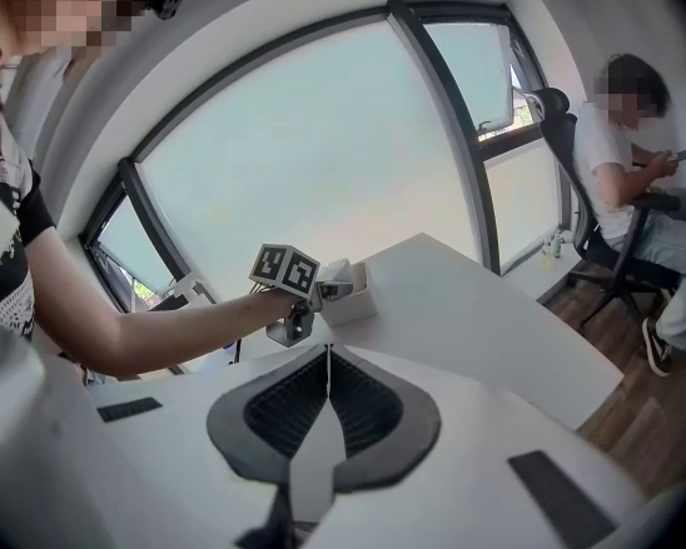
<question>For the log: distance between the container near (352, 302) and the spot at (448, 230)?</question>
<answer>The distance is about 86.1 centimeters.</answer>
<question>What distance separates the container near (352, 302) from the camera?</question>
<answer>Roughly 37.1 centimeters from the viewpoint.</answer>
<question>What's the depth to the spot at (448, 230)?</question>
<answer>Roughly 95.5 centimeters from the viewpoint.</answer>
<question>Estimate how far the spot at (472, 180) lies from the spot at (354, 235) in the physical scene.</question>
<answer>Close to 66.2 centimeters.</answer>
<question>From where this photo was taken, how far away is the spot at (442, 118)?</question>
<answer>About 68.6 centimeters.</answer>
